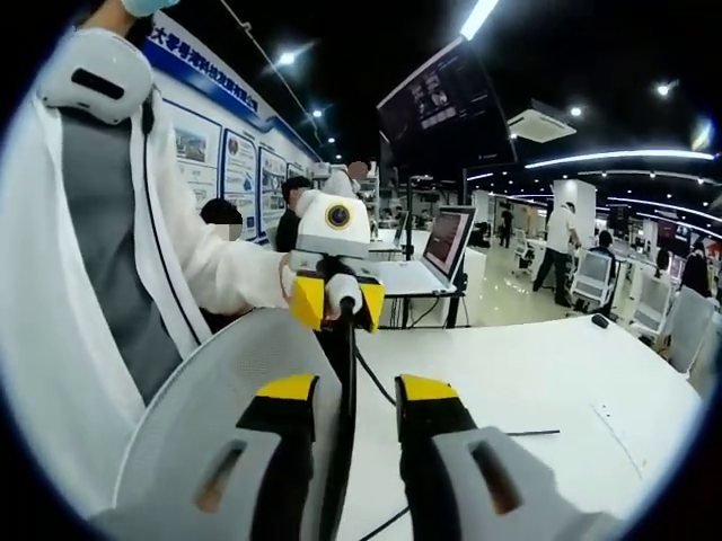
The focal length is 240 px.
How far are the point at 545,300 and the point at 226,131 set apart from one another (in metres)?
4.642

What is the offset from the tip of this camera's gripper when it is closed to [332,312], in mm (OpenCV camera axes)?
(-21, -37, 15)

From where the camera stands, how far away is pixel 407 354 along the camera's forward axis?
23.43 inches

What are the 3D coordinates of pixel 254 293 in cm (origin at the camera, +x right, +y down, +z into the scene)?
(-14.2, 3.0, 29.7)

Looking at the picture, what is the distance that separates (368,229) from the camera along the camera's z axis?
0.248m

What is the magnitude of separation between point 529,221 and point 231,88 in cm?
636.8

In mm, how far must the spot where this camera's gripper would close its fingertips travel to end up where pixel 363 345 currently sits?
534

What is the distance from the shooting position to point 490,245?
5283mm

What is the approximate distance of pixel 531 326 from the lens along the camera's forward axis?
0.690 meters

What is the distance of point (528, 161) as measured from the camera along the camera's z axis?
411.2 centimetres

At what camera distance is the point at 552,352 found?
1.709ft

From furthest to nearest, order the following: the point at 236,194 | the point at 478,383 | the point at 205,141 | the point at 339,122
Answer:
the point at 339,122 > the point at 236,194 > the point at 205,141 > the point at 478,383

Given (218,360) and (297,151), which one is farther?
(297,151)

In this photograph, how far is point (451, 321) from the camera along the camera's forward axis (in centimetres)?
83.6

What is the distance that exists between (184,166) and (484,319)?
3.245m

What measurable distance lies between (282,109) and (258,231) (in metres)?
1.998

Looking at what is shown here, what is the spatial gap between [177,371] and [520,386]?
639 mm

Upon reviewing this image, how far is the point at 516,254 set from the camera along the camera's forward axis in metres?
4.011

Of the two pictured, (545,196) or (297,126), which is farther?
(545,196)

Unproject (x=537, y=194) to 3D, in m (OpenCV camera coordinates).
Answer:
(4.596, -1.999, 4.668)

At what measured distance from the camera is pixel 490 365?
1.689 feet

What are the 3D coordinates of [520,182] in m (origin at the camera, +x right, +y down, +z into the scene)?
(4.091, -2.283, 4.748)

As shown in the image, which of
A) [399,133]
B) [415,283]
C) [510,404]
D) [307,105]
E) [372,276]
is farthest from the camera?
[307,105]

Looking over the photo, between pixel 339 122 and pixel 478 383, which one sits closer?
pixel 478 383

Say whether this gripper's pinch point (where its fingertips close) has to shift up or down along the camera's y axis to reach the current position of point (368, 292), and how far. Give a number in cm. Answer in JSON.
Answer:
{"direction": "up", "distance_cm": 4.7}

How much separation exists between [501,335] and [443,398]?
0.732 m

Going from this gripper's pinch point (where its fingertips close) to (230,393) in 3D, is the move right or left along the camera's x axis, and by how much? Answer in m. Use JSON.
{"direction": "left", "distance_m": 0.156}
